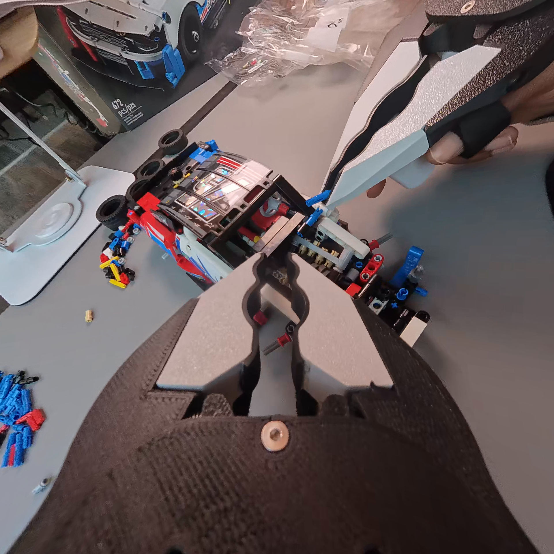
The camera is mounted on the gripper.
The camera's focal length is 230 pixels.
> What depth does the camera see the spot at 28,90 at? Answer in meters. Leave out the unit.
1.083
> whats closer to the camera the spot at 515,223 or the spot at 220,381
spot at 220,381
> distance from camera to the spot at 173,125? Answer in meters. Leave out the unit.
0.396
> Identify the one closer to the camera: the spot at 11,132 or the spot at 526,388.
spot at 526,388
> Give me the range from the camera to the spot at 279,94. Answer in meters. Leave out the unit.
0.349
